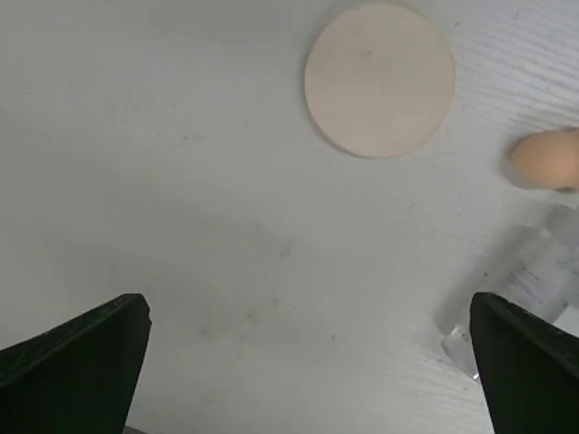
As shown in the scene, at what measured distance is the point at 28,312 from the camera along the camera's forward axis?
39.3 centimetres

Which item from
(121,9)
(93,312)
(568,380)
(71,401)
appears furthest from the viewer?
(121,9)

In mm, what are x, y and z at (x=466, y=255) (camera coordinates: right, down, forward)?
(110, 24, 331)

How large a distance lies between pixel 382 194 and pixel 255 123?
9.0 cm

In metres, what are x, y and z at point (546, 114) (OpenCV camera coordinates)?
(0.151, -0.060, 0.313)

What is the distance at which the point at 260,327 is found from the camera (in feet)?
1.189

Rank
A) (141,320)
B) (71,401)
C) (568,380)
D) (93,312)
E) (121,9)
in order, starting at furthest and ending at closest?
(121,9), (141,320), (93,312), (71,401), (568,380)

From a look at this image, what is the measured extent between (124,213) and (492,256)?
0.785ft

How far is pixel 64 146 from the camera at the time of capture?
14.60 inches

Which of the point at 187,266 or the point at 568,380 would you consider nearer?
the point at 568,380

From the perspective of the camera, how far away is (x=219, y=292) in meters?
0.364

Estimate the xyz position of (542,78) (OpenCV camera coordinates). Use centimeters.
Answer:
(14.7, -8.1, 31.1)

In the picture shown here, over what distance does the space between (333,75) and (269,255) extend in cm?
11.9

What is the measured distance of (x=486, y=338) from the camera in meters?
0.131

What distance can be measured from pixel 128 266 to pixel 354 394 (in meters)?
0.174

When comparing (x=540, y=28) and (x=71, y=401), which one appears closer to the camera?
(x=71, y=401)

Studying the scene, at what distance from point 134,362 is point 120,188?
24.1 cm

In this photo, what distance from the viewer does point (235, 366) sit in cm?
37.0

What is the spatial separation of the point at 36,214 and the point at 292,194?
0.583 feet

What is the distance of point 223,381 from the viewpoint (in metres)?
0.373

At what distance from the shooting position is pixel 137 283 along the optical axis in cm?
37.4

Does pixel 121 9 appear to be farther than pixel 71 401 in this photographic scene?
Yes

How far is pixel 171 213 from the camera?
0.363m
